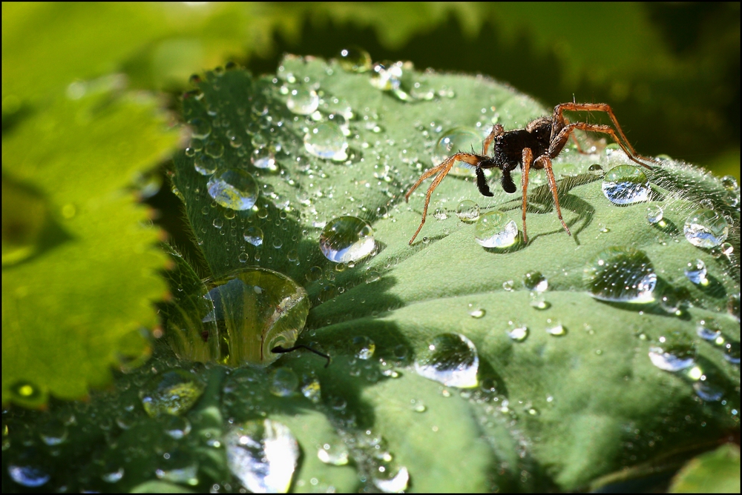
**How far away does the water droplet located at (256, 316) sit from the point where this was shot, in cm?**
6cm

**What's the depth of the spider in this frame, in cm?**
7cm

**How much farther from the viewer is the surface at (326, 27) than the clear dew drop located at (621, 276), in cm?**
5cm

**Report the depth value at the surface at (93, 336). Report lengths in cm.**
6cm

